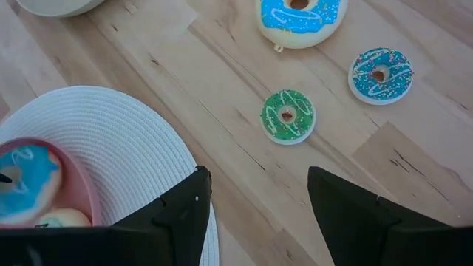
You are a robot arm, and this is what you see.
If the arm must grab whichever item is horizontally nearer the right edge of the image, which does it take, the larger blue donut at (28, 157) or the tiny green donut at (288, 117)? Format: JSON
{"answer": "the tiny green donut"}
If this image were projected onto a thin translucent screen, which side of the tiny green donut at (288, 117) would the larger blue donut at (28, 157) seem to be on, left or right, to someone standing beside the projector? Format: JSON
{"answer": "left"}
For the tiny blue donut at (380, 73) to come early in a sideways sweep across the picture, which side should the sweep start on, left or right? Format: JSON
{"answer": "right"}
